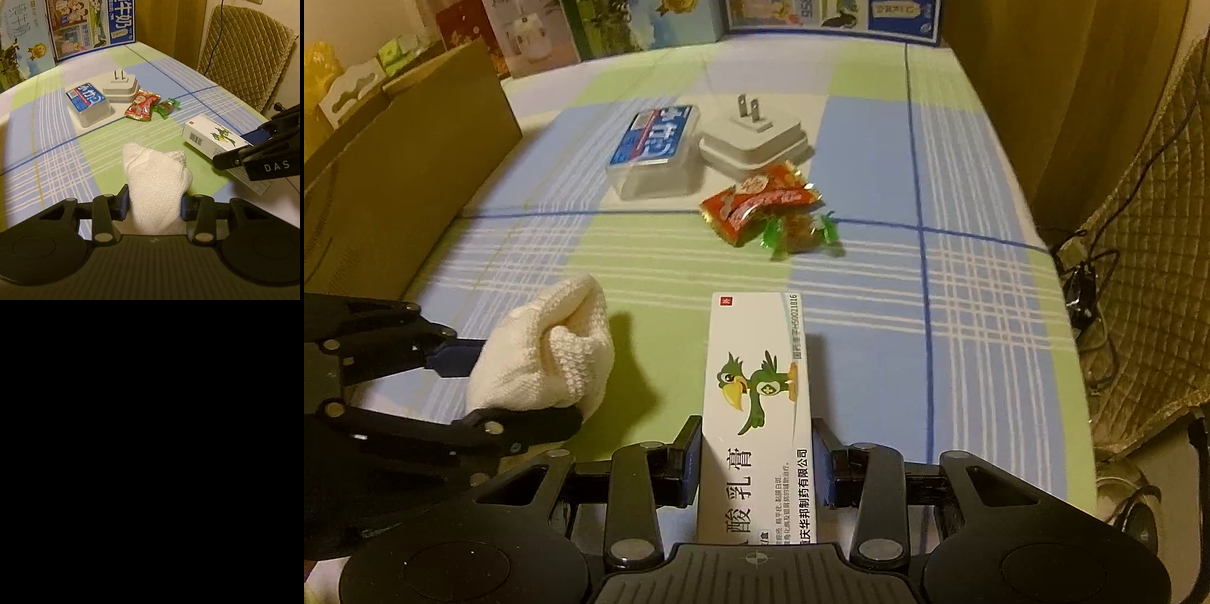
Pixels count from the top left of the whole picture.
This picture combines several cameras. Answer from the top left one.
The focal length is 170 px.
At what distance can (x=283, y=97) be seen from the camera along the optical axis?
57.8cm

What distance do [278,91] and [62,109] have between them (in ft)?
2.708

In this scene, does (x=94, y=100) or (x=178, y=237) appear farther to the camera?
(x=94, y=100)

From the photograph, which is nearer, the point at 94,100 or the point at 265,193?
the point at 265,193

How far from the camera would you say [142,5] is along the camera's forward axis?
505mm

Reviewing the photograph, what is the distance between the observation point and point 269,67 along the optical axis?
1.670ft

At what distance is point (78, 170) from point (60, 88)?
23.6 cm

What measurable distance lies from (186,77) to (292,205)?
1.094 feet

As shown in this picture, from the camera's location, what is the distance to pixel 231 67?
26.37 inches

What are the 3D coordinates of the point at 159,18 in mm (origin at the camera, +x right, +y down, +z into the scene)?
(39, -572, 591)

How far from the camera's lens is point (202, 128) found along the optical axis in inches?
7.88

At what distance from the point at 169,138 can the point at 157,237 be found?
0.634 ft

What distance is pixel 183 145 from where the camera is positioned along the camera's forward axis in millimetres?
238

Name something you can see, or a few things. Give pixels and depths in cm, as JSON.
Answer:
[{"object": "white knitted sock", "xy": [156, 180], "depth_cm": 12.4}, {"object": "white plug adapter", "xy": [120, 87], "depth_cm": 27.9}, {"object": "red snack packet", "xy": [141, 106], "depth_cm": 26.9}, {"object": "green-wrapped candy", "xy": [166, 107], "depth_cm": 27.3}, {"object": "blue label", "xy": [87, 104], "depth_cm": 24.6}, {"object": "quilted chair", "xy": [246, 53], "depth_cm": 56.9}]

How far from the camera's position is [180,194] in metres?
0.117

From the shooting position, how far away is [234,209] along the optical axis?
0.078 metres

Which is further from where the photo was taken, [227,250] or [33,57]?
[33,57]

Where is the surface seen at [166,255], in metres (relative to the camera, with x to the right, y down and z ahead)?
(0.005, 0.037, 0.052)
